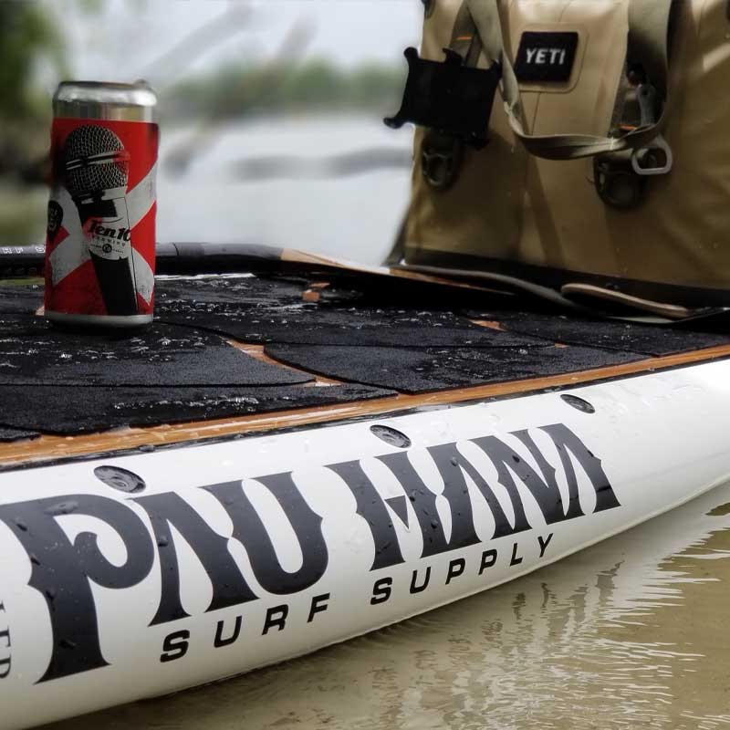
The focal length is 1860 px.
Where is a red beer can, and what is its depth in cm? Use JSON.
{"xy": [102, 205], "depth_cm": 118.3}
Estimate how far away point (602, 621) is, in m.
1.15
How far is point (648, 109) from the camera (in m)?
1.51
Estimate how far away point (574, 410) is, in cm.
118.6
